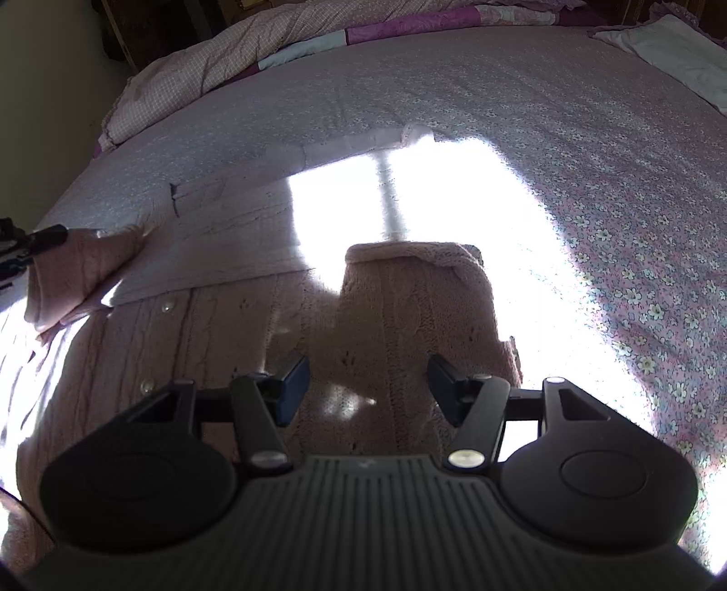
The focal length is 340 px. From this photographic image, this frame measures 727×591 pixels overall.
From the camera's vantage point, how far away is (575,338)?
15.6 centimetres

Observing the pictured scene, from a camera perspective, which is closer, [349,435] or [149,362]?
[349,435]

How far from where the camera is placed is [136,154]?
608 mm

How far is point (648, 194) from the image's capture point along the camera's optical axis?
207 millimetres

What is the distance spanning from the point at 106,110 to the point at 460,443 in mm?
2985

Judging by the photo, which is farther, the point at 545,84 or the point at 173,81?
the point at 173,81

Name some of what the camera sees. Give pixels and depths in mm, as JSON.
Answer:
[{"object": "floral bedsheet", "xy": [636, 254], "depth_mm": 177}]

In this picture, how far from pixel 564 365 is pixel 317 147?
0.313 metres

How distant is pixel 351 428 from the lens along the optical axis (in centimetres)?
14.2

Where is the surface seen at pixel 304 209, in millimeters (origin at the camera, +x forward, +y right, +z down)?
(269, -53, -60)

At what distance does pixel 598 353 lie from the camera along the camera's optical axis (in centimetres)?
14.7

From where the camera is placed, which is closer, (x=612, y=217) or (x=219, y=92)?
(x=612, y=217)

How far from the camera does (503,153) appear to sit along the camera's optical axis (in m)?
0.278

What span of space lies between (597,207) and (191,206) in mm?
399

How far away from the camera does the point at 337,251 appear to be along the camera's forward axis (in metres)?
0.229

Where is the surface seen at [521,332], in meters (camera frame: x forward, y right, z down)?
(0.166, 0.081, 0.026)

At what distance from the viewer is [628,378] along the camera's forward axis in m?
0.133

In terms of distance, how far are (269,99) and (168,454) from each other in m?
0.655
